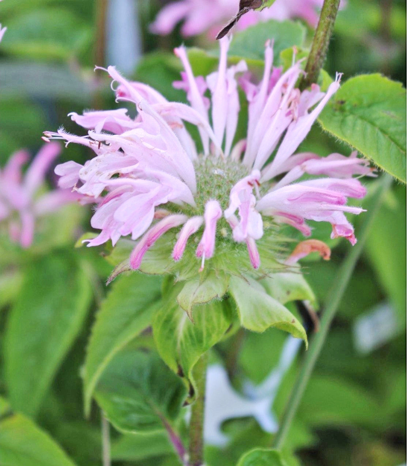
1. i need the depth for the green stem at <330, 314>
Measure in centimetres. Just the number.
17.0
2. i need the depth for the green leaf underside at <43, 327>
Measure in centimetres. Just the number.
20.9
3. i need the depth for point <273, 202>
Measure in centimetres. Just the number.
15.0
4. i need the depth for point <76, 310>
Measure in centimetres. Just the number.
20.8
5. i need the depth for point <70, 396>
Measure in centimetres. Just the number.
23.9
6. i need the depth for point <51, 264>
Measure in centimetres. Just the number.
22.8
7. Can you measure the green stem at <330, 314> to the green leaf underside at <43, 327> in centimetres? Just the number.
7.5
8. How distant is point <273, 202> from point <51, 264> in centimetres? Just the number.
9.5
